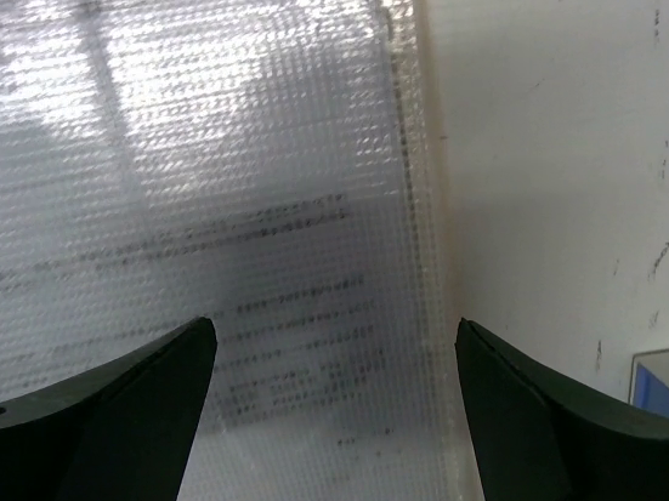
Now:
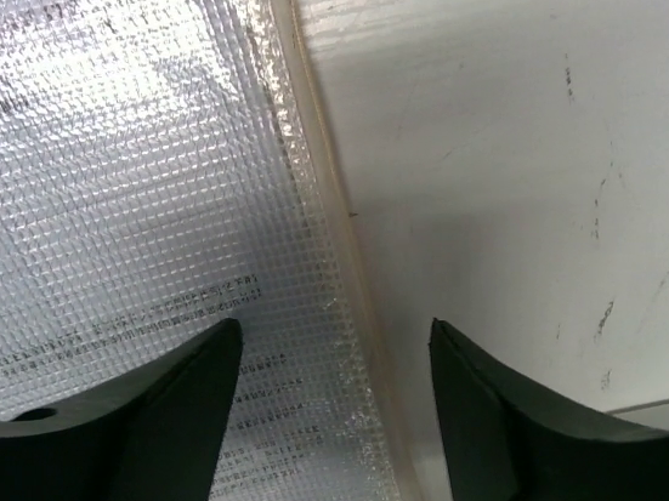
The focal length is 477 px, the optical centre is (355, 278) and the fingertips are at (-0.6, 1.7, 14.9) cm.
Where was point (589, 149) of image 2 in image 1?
[666, 91]
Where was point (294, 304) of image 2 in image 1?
[379, 224]
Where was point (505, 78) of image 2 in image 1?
[599, 15]
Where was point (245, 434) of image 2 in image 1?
[312, 355]
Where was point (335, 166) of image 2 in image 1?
[434, 88]
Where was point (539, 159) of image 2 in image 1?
[620, 97]
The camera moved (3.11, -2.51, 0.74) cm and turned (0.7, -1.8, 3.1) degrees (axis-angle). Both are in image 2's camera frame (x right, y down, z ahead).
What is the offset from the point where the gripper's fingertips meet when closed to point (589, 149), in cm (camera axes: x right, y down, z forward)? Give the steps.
In image 1: (666, 91)
Lens distortion: small
With the camera's turn undone = (666, 91) rotated by (-0.7, 1.8, -3.1) degrees = (675, 77)
Parallax in x = 675 - 589 = 86 px
Pixels from centre = 675 - 355 = 320 px
Depth = (focal length × move right - pixels from centre × move ahead) / parallax = (477 × 3.11 - 320 × 0.74) / 86 = (1483.47 - 236.8) / 86 = 1246.67 / 86 = 14.5 cm
Right of the camera = (x - centre x) × depth / focal length = (589 - 355) × 14.5 / 477 = 7.1 cm
Down from the camera = (y - centre y) × depth / focal length = (149 - 278) × 14.5 / 477 = -3.9 cm
Offset = (right, down, depth) - fingertips = (7.1, -3.9, 14.5) - (-0.6, 1.7, 14.9) = (7.7, -5.6, -0.4) cm
Between the fingers? no
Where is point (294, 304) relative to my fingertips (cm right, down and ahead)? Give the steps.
In image 1: (379, 224)
Lens distortion: small
With the camera's turn undone = (379, 224) rotated by (-0.7, 1.8, -3.1) degrees = (391, 228)
Parallax in x = 391 - 294 = 97 px
Pixels from centre = 391 - 355 = 36 px
Depth = (focal length × move right - pixels from centre × move ahead) / parallax = (477 × 3.11 - 36 × 0.74) / 97 = (1483.47 - 26.64) / 97 = 1456.83 / 97 = 15.0 cm
Right of the camera = (x - centre x) × depth / focal length = (294 - 355) × 15.0 / 477 = -1.9 cm
Down from the camera = (y - centre y) × depth / focal length = (304 - 278) × 15.0 / 477 = 0.8 cm
Offset = (right, down, depth) - fingertips = (-1.9, 0.8, 15.0) - (-0.6, 1.7, 14.9) = (-1.3, -0.9, 0.1) cm
Between the fingers? maybe
